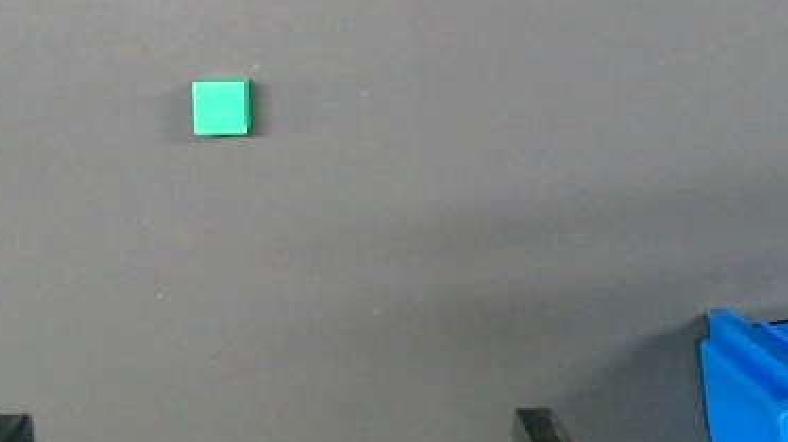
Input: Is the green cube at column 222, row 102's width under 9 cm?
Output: yes
